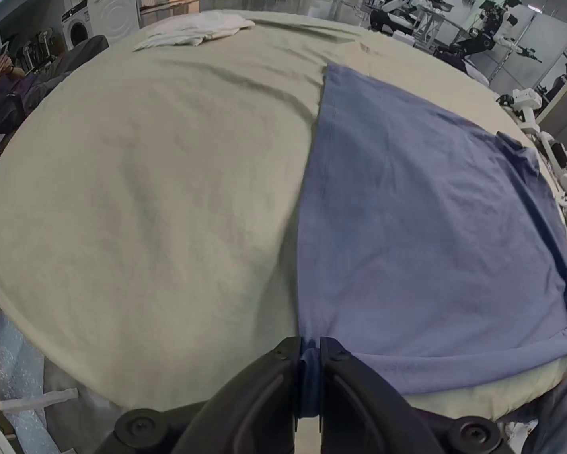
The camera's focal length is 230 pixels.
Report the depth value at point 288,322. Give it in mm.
The depth is 155 mm.
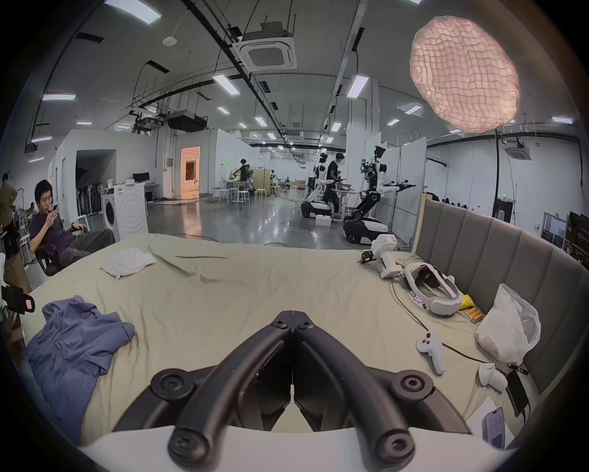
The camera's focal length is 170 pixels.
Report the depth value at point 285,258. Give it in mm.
The depth is 815 mm.
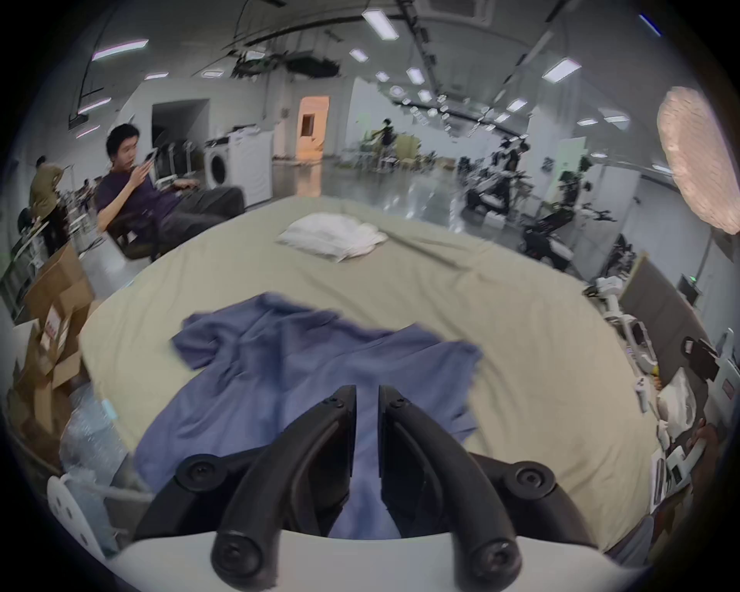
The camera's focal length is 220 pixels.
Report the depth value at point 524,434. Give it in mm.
The depth is 250 mm.
